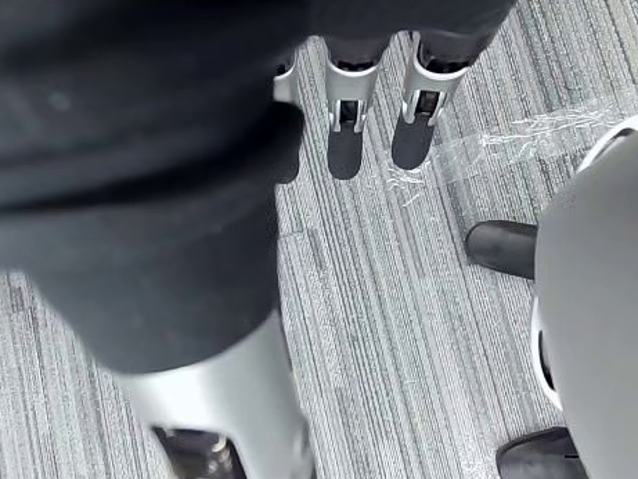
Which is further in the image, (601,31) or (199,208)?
(601,31)

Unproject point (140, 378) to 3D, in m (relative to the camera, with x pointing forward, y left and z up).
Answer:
(0.043, 0.019, -0.015)

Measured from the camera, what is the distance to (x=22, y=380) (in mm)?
838

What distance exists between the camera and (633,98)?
51.3 centimetres

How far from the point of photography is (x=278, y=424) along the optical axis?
0.05m

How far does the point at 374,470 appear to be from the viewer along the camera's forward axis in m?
0.60

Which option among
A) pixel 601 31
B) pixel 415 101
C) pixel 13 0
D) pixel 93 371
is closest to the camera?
pixel 13 0

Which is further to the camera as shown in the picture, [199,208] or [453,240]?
[453,240]

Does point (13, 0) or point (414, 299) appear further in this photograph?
point (414, 299)

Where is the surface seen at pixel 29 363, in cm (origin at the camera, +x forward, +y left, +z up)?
(83.2, 59.8, -25.6)

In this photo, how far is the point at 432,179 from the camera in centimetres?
57.9

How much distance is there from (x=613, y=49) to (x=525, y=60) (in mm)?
95

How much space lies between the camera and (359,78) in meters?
0.14

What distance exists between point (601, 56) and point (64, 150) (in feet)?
2.10

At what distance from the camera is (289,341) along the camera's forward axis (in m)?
0.64

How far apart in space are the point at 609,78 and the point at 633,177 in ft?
1.58

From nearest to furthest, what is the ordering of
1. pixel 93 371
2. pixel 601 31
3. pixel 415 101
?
pixel 415 101, pixel 601 31, pixel 93 371

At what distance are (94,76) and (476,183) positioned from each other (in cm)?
57.3

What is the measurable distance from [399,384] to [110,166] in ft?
1.96

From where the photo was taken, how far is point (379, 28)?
0.07m

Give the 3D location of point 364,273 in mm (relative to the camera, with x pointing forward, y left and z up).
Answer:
(606, -64, -49)

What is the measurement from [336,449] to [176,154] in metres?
0.65

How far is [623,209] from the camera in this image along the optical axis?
14.0cm
